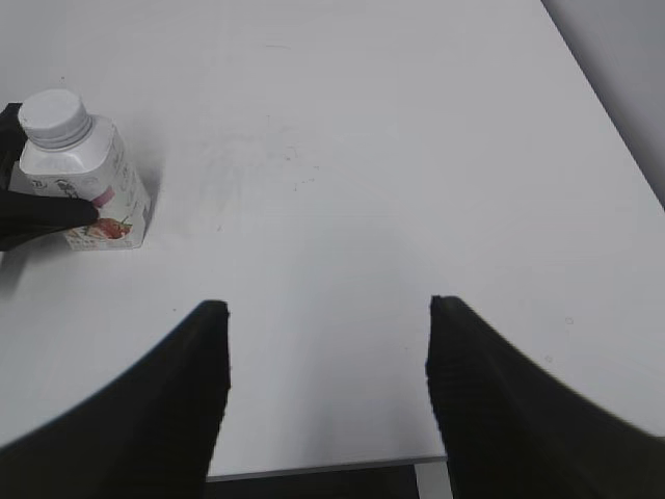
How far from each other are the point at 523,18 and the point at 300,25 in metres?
0.278

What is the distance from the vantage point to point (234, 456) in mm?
330

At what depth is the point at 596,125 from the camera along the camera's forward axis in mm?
527

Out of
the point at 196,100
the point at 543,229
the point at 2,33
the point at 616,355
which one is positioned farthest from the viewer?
the point at 2,33

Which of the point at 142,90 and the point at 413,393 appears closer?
the point at 413,393

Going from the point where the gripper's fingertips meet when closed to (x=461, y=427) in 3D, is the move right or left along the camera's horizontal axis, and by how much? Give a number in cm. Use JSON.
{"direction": "right", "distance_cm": 2.6}

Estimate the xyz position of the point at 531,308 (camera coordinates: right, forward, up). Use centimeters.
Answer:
(15.3, 39.8, -6.0)

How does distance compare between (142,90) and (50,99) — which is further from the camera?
(142,90)

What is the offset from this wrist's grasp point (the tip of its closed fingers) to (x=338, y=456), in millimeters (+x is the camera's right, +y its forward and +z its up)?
(3, 210, -121)

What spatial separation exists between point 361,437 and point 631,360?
0.675ft

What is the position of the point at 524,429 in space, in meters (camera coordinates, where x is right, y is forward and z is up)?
(0.026, 0.070, -0.027)

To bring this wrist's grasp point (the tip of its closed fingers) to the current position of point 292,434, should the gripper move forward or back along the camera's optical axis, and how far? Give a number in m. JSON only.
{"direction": "forward", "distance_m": 0.218}

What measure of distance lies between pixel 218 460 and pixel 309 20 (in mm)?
508

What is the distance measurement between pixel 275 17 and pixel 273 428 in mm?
495

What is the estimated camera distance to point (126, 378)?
0.084m

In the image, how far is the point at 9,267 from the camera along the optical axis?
1.352 ft

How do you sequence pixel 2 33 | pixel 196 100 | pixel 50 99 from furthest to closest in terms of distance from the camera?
pixel 2 33 > pixel 196 100 > pixel 50 99

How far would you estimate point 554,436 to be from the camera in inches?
2.66

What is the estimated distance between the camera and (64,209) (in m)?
0.352

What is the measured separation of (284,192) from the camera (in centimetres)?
46.5

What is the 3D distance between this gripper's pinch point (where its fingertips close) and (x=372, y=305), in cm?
28.0

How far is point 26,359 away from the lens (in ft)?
1.203

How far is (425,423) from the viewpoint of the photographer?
0.345m

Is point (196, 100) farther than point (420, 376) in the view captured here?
Yes

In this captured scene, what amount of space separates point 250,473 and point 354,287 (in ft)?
0.498

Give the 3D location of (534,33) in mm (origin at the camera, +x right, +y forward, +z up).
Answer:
(242, 623, 239)

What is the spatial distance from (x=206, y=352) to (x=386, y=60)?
541 millimetres
